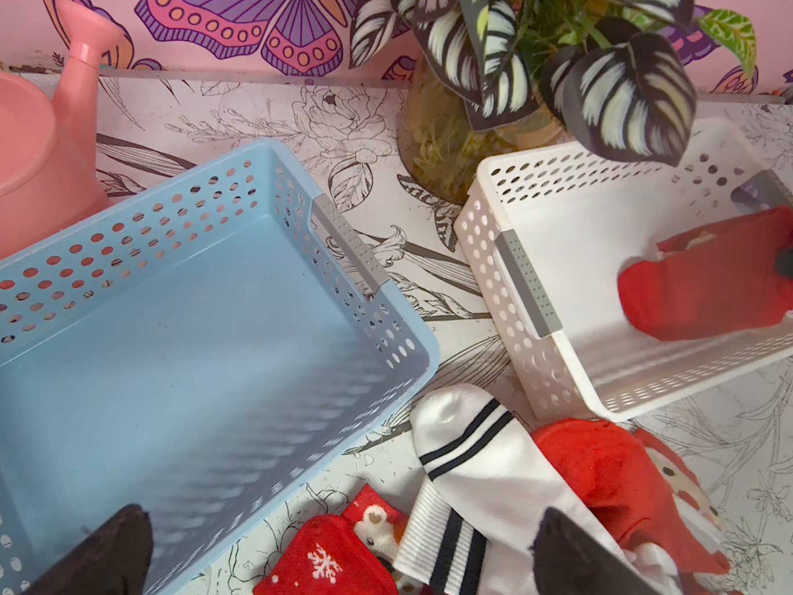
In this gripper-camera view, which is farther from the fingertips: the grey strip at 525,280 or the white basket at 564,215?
white basket
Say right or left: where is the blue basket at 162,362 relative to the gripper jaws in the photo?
left
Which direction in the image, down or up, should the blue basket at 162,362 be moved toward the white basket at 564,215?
up
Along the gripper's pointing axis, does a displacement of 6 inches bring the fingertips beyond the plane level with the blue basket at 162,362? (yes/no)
no
